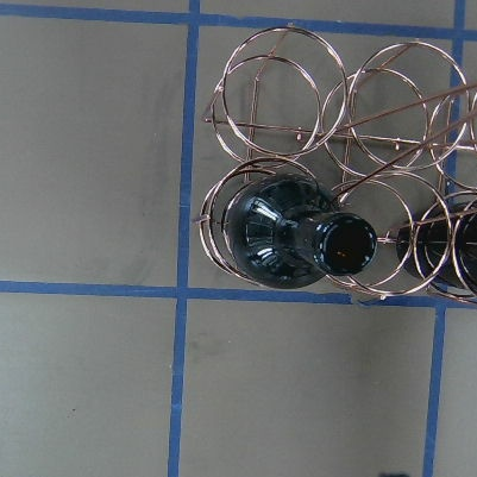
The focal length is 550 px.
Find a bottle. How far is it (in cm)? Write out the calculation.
Location: (287, 234)
Edge pixels: (285, 175), (312, 281)
Span in pixels = √((312 - 285)² + (281 - 175)²) = 109 px
Actual span ≈ 6.6 cm
Depth = focal length · actual span / span in pixels = 550 · 6.6 / 109 = 33.3 cm
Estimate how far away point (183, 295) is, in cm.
49.4
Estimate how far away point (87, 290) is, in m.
0.491
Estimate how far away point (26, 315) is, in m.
0.491
